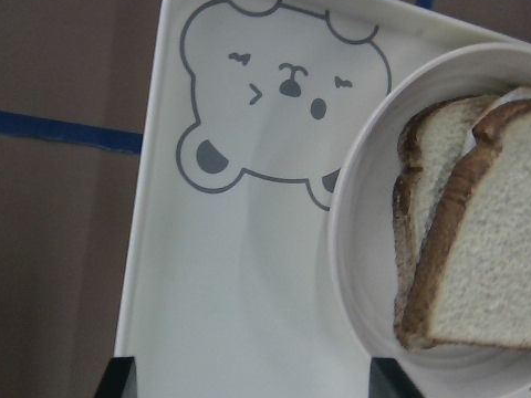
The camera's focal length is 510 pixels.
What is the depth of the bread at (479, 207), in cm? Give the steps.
True size ~ 12.1 cm
Opposite edges: (479, 123), (479, 344)
Apparent size = 344 - 123 = 221 px
Depth = focal length * true size / apparent size = 510 * 12.1 / 221 = 27.9 cm
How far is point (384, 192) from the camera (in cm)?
28.6
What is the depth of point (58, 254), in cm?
23.9
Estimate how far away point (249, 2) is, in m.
0.249
